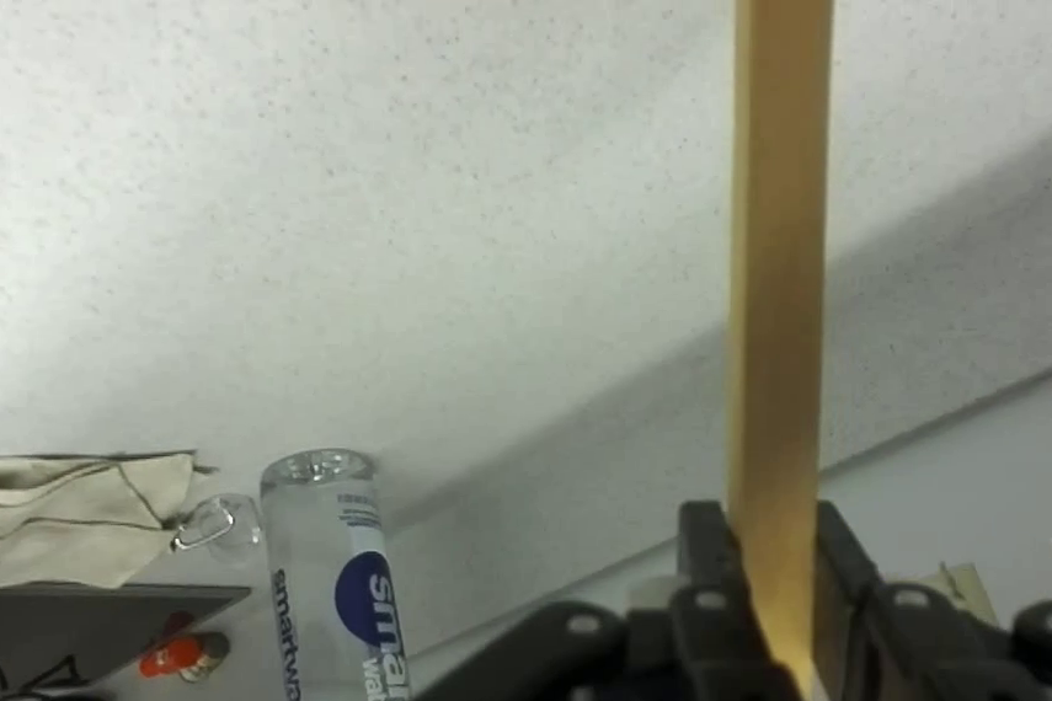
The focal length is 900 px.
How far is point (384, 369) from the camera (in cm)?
52.6
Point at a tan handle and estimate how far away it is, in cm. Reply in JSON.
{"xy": [780, 272], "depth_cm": 13.9}
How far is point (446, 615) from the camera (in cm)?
73.3
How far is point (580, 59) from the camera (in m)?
0.343
